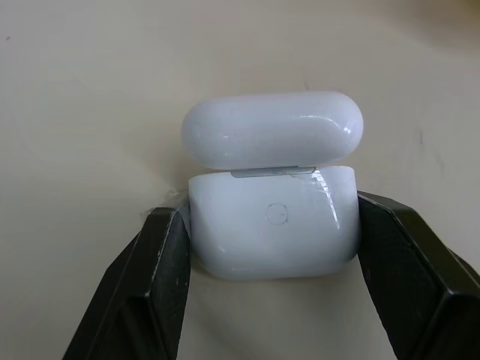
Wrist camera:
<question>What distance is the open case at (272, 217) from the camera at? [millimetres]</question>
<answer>84 millimetres.</answer>
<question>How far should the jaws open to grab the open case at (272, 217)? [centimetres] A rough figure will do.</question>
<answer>Looks like 5 centimetres.</answer>
